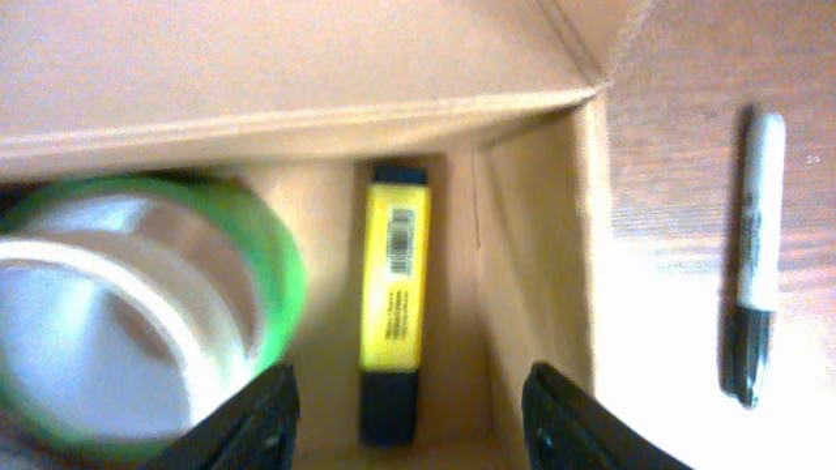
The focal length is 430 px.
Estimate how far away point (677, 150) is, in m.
0.192
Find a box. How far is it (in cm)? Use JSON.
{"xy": [263, 90], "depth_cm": 9.2}
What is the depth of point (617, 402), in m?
0.202
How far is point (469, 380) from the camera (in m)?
0.195
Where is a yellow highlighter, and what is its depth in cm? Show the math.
Position in the image: (399, 191)
Edges: (362, 304), (422, 308)
Size in the image = √((422 - 362)² + (308 - 304)²) = 60 px
Real size ≈ 2.5 cm
Distance from the camera = focal length × real size / size in the image = 430 × 2.5 / 60 = 17.9 cm
